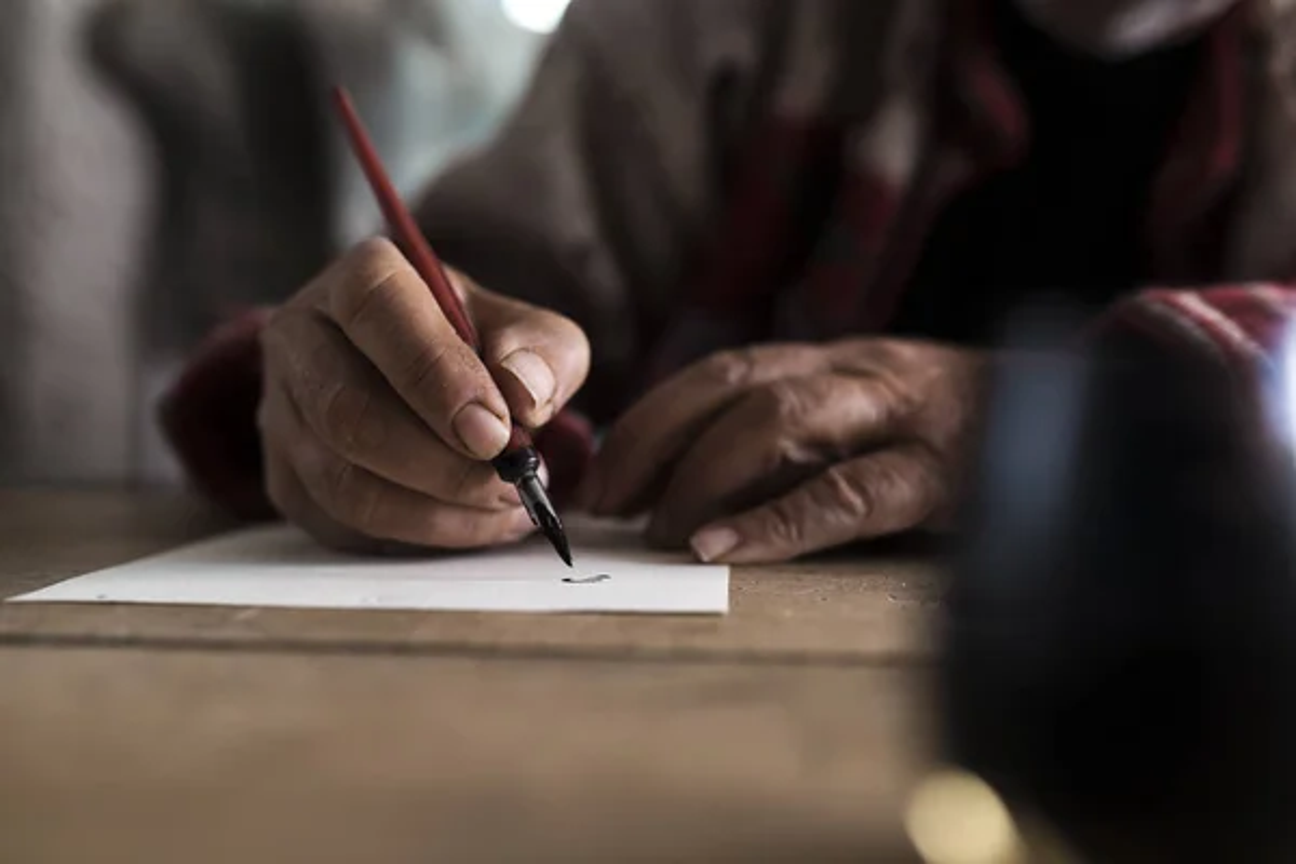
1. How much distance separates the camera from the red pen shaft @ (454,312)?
roughly 554 mm
